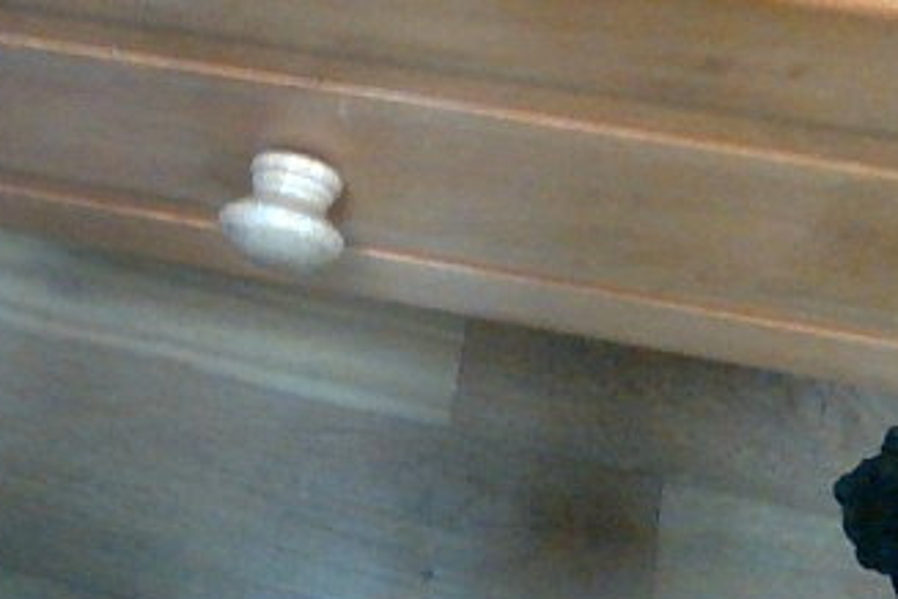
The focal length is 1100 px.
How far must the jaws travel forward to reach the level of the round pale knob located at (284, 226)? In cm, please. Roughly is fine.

approximately 11 cm

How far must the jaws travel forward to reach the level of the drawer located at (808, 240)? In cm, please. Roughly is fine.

approximately 10 cm

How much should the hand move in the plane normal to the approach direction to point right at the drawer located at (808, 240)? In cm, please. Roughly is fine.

8 cm to the right and 4 cm down

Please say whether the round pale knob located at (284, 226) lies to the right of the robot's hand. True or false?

false

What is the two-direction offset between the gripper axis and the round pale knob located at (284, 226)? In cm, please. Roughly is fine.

1 cm to the left and 4 cm down

